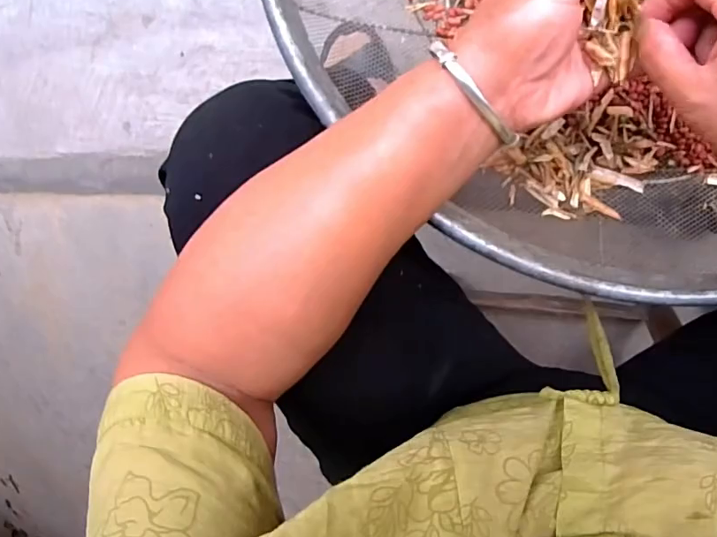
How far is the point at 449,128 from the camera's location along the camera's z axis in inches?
8.98

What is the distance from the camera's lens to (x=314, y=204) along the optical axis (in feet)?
0.76

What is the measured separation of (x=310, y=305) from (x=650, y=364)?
342mm

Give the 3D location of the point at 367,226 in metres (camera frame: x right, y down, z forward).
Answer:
(0.004, -0.018, 0.236)

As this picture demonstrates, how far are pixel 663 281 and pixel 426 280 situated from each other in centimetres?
15.6

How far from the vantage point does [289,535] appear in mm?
171

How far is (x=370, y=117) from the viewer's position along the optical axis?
237 millimetres

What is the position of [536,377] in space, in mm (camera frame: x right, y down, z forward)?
(150, 95, 447)

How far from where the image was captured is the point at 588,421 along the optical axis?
0.24m

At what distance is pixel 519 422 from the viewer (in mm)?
241

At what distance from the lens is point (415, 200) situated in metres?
0.24

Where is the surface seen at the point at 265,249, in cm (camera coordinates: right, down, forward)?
(-4.1, -0.8, 23.7)

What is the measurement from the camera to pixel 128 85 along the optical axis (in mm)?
771

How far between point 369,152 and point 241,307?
8.8 centimetres

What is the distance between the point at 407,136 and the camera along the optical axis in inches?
8.86

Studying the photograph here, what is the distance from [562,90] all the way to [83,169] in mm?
875
